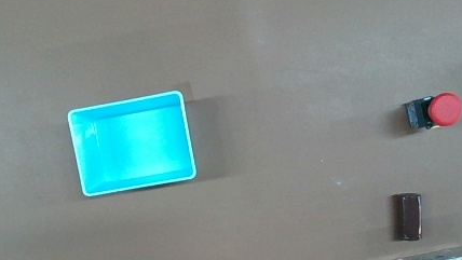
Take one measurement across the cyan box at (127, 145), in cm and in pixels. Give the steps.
Actual size ≈ 15.5 cm
Endpoints: (74, 155), (189, 134)
Size in pixels = √((189 − 74)² + (155 − 134)²) = 117 px
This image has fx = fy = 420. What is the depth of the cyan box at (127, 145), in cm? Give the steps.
Depth = focal length × actual size ÷ size in pixels = 420 × 15.5 ÷ 117 = 55.6 cm
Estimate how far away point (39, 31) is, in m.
0.576
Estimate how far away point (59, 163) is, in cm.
59.0
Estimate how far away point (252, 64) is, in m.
0.569
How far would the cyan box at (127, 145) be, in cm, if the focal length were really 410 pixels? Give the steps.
Depth = focal length × actual size ÷ size in pixels = 410 × 15.5 ÷ 117 = 54.3 cm
